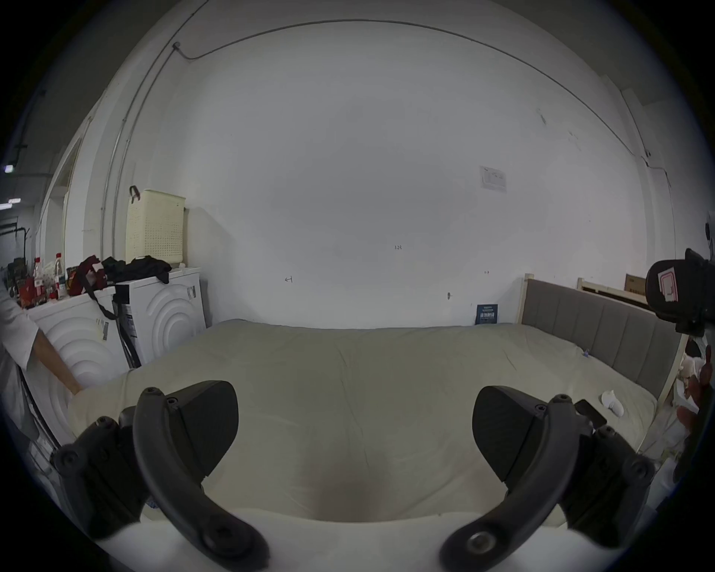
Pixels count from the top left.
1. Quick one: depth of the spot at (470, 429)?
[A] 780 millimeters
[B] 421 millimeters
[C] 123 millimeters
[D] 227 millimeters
B
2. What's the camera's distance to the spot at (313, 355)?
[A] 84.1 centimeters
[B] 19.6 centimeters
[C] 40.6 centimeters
A
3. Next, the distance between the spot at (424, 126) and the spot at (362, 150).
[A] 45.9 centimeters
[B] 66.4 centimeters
A
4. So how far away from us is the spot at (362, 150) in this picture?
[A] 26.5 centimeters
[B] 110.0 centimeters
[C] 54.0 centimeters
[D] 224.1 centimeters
B
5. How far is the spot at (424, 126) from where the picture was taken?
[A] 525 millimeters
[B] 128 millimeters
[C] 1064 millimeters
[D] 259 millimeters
C
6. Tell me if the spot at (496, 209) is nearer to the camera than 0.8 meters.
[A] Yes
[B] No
B
